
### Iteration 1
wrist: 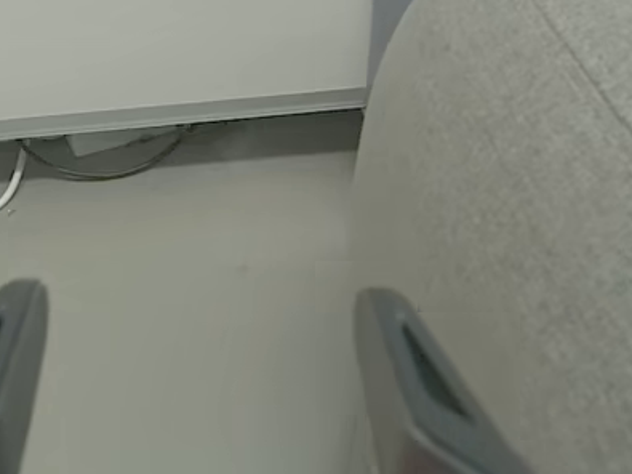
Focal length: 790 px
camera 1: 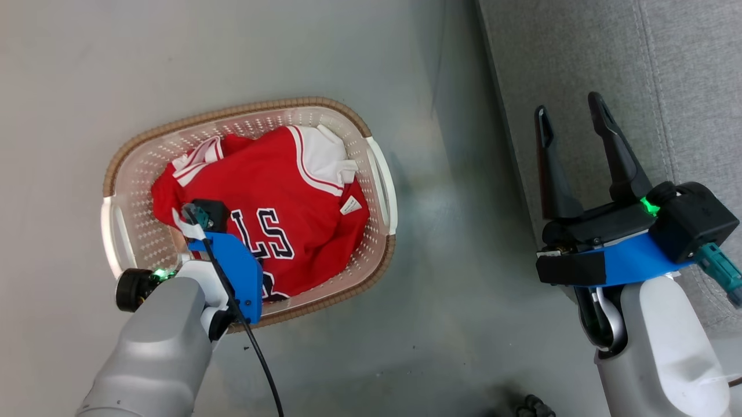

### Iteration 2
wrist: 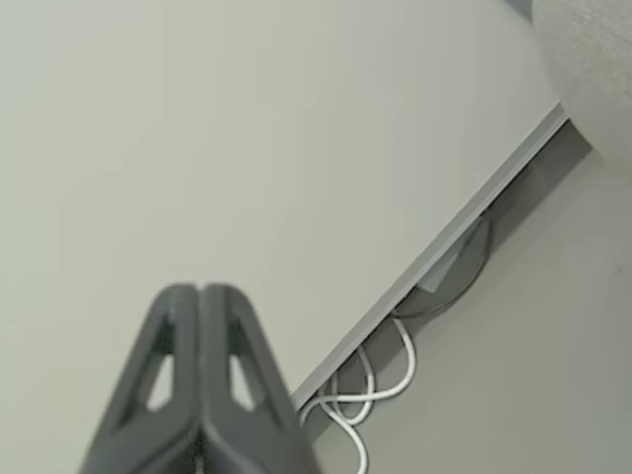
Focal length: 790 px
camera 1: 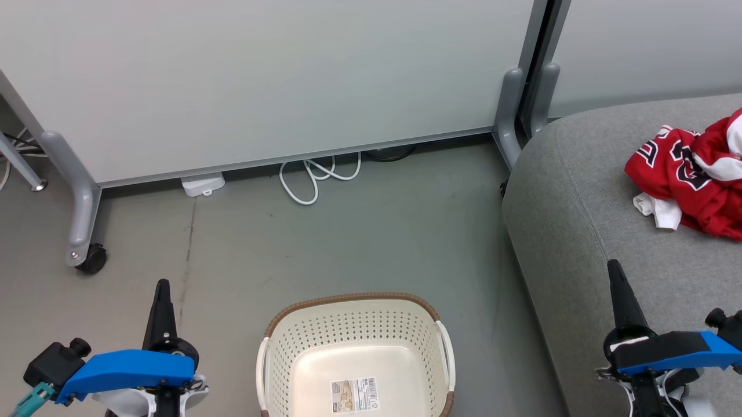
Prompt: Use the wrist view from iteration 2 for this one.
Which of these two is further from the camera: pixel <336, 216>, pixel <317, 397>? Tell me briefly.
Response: Pixel <317, 397>.

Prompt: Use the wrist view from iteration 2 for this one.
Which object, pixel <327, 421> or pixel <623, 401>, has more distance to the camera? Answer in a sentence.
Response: That would be pixel <327, 421>.

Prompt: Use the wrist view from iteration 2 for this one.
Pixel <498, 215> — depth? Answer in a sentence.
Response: Pixel <498, 215> sits about 90.8 cm away.

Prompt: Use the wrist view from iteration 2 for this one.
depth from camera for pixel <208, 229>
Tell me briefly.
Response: Maybe 76.9 cm.

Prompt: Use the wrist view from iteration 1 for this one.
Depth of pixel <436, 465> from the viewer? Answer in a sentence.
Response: I'd say 7.7 cm.

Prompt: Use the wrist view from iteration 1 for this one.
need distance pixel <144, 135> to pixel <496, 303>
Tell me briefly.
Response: About 57.7 cm, straight-line.

